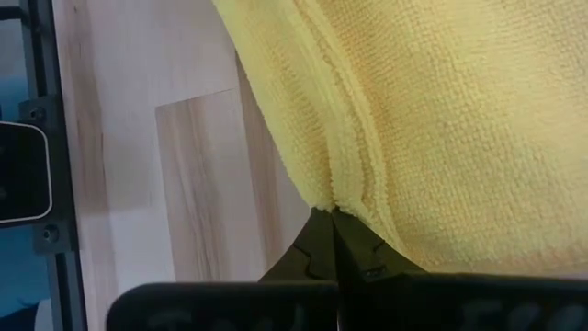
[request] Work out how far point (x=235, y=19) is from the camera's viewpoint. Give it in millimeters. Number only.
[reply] 113
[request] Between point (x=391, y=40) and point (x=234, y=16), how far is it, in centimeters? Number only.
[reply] 5.9
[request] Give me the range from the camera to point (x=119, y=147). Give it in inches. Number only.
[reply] 5.1
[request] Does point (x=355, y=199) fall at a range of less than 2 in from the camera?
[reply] nope
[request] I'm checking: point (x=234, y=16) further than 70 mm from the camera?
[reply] yep
